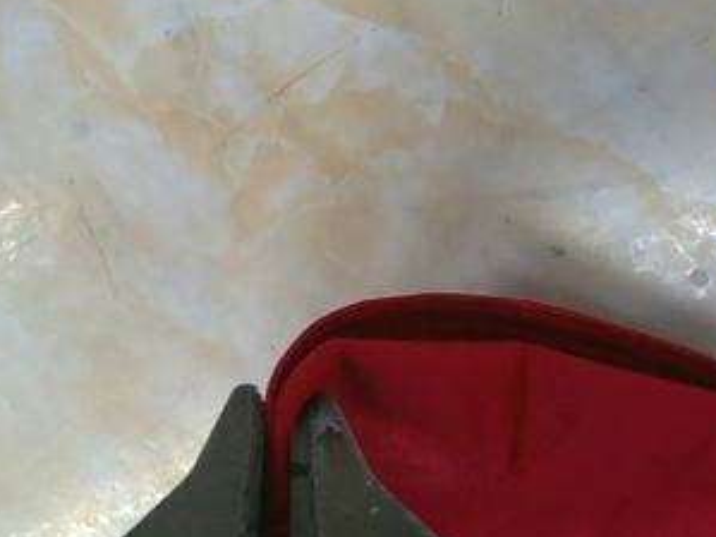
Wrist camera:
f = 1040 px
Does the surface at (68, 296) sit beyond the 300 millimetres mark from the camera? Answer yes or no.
no

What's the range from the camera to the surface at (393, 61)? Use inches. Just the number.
7

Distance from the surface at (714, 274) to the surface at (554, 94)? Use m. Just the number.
0.04

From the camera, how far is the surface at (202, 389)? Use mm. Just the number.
221

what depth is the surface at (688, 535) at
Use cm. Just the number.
20

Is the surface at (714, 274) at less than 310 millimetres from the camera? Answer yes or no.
yes

